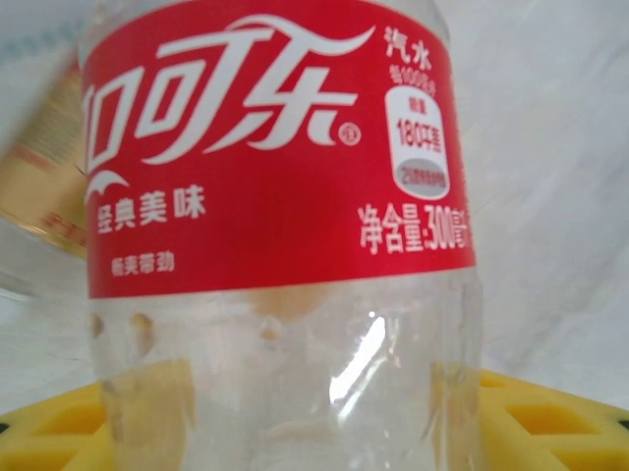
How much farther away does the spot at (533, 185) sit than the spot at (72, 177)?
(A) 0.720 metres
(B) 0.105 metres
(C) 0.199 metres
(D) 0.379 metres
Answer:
B
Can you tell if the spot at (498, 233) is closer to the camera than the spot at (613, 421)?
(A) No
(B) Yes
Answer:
A
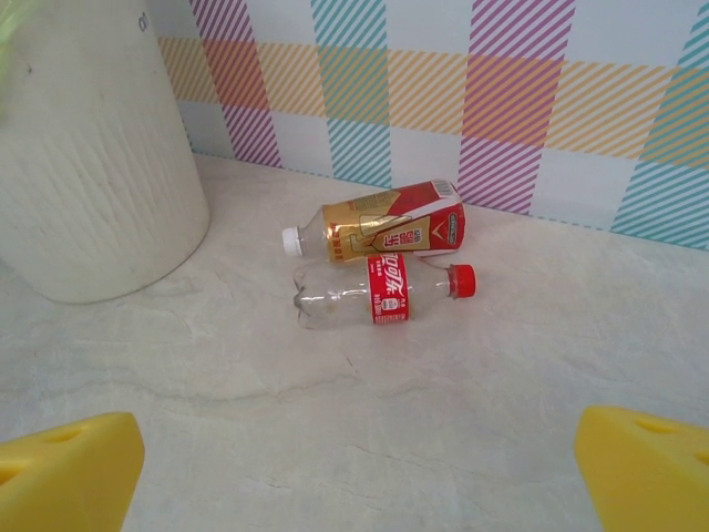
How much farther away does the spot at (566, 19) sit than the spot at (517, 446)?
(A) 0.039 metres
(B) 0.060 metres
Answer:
B
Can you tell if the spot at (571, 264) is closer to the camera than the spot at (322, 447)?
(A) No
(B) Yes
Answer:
A
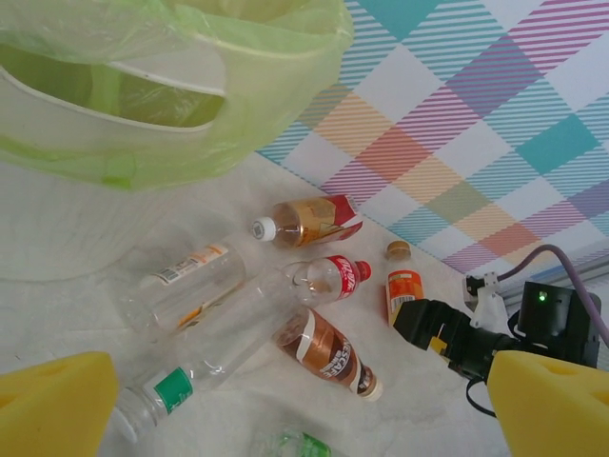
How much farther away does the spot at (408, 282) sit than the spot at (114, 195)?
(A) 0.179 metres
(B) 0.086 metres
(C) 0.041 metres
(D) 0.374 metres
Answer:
D
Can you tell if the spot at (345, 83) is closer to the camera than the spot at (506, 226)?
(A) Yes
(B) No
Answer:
A
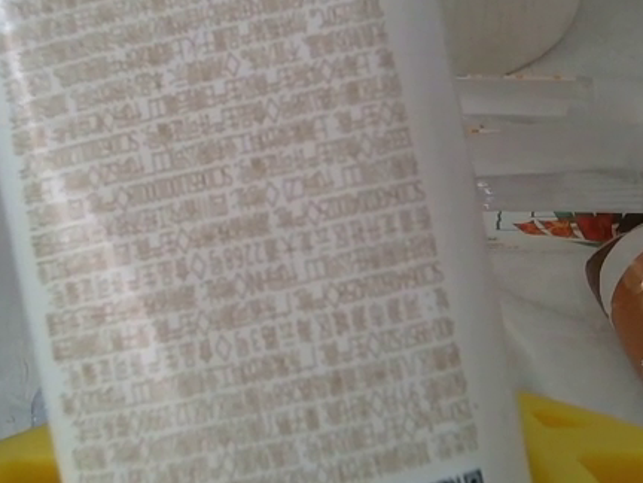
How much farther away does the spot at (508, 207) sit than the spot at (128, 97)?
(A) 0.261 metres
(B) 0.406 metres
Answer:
A
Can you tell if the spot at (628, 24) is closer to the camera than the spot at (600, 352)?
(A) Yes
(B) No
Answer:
B
